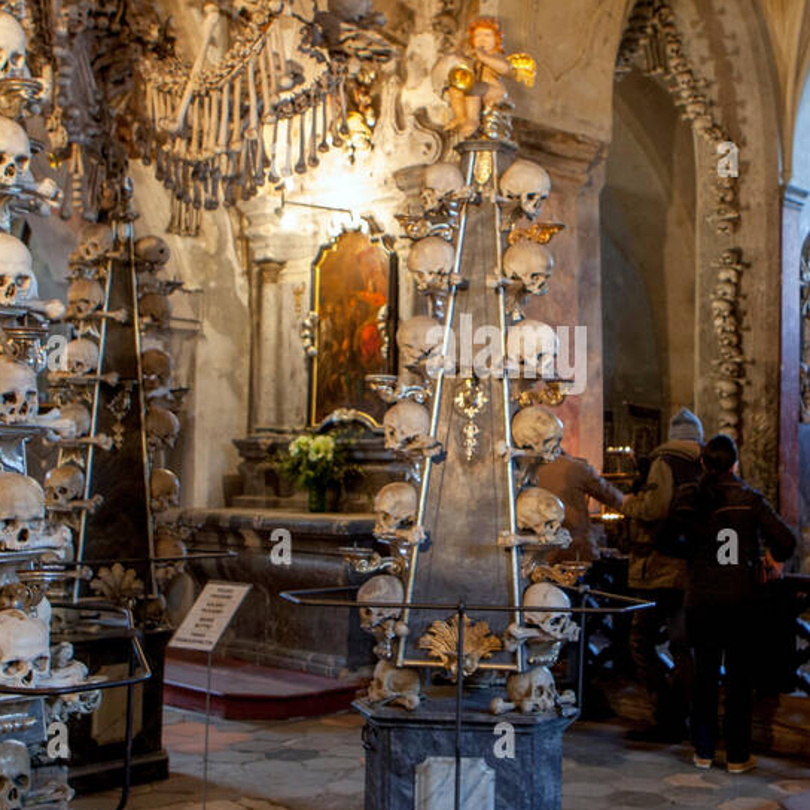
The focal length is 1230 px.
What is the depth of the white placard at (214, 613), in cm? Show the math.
Endpoints: (169, 645), (248, 585)
Physical size ~ 39.7 cm
Size in pixels = sqrt((248 - 169)**2 + (645 - 585)**2) = 99 px
Distance = focal length * physical size / size in pixels = 1230 * 39.7 / 99 = 493.2 cm
